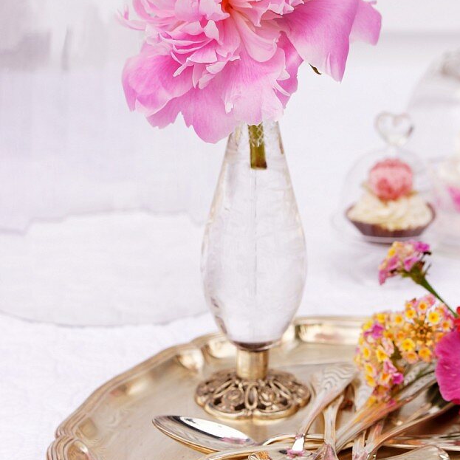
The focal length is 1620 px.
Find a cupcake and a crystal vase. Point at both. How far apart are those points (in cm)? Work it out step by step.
Cupcake: at (390, 203), depth ≈ 105.1 cm
Crystal vase: at (255, 273), depth ≈ 82.6 cm
Difference in the image plane ≈ 9.3 cm
Depth difference = 105.1 − 82.6 = 22.5 cm
Total distance = √(difference in the image plane² + depth difference²) = √(9.3² + 22.5²) = 24.3 cm
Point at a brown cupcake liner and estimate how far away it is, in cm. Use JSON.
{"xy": [388, 232], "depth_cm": 104.5}
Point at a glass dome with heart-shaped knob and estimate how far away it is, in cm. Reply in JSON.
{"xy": [387, 189], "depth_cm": 105.1}
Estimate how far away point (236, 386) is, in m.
0.854
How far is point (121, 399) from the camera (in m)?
0.858
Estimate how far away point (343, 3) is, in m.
0.770
